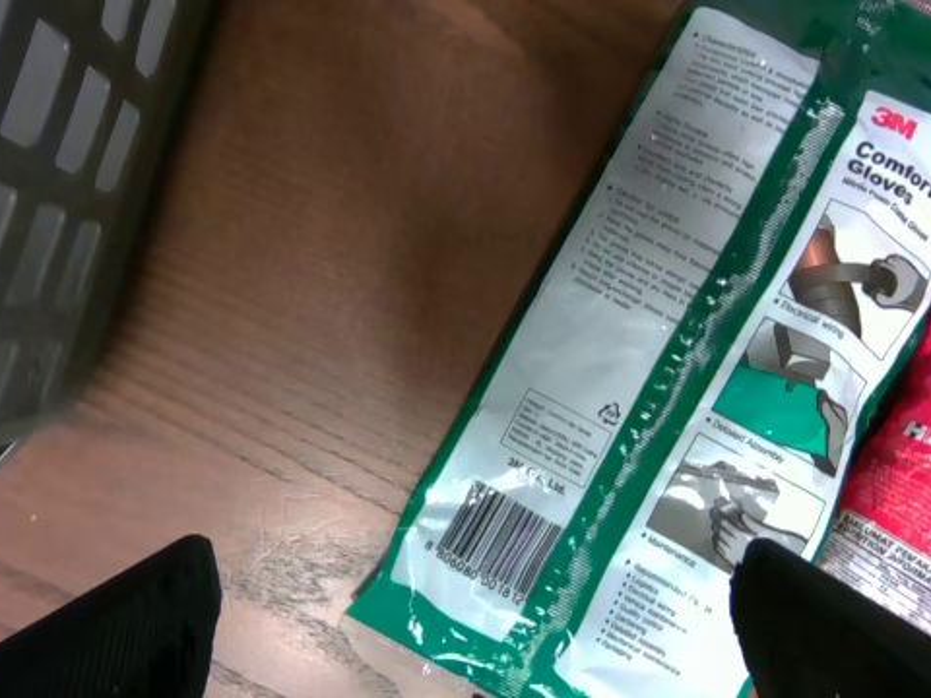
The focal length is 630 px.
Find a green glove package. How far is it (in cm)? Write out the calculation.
Position in the image: (831, 132)
Endpoints: (548, 264), (857, 433)
Apparent size = sqrt((857 - 548)^2 + (433 - 264)^2) = 352 px
Actual size ≈ 12.7 cm
Depth = focal length * actual size / apparent size = 630 * 12.7 / 352 = 22.7 cm
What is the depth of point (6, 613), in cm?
23.0
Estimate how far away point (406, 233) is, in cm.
23.9
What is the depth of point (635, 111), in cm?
23.6
